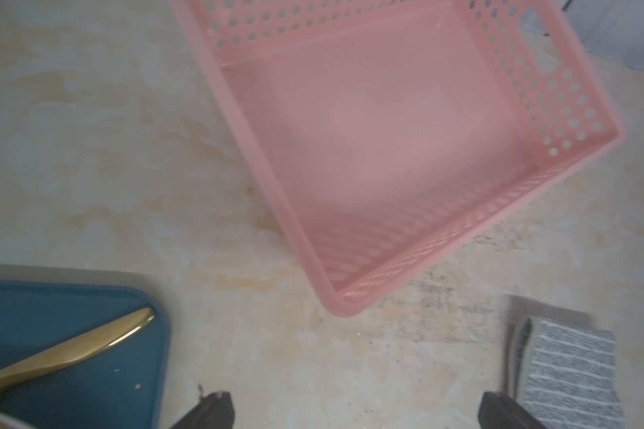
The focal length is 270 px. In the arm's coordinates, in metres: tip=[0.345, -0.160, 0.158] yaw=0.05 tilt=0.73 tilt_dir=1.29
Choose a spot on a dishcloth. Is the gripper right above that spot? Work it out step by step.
Dishcloth: at (560, 358)
Spot straight below the gripper: (298, 339)
Gap right in the image ~ 0.270 m
Gap up in the image ~ -0.026 m
Image right, in the arm's axes = (cos(yaw), sin(yaw)) = (cos(0.05), sin(0.05)) = (0.999, 0.050)
Image up, in the arm's axes = (-sin(yaw), cos(yaw)) = (-0.050, 0.999)
Move = gap right * image right + gap up * image up = 0.270 * (0.999, 0.050) + (-0.026) * (-0.050, 0.999) = (0.271, -0.012) m
Target = tip + move = (0.345, -0.160) + (0.271, -0.012) = (0.616, -0.172) m
Distance to move = sqrt(0.271**2 + (-0.012)**2) = 0.271 m
Lined up (within 0.02 m)? 0.271 >= 0.02, so no
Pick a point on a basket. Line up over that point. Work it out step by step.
Basket: at (404, 125)
Spot straight below the gripper: (298, 339)
Gap right in the image ~ 0.105 m
Gap up in the image ~ 0.202 m
Image right, in the arm's axes = (cos(yaw), sin(yaw)) = (cos(0.05), sin(0.05)) = (0.999, 0.050)
Image up, in the arm's axes = (-sin(yaw), cos(yaw)) = (-0.050, 0.999)
Move = gap right * image right + gap up * image up = 0.105 * (0.999, 0.050) + 0.202 * (-0.050, 0.999) = (0.095, 0.207) m
Target = tip + move = (0.345, -0.160) + (0.095, 0.207) = (0.440, 0.047) m
Distance to move = sqrt(0.095**2 + 0.207**2) = 0.228 m
Lined up to begin with (within 0.02 m)? 0.228 >= 0.02, so no
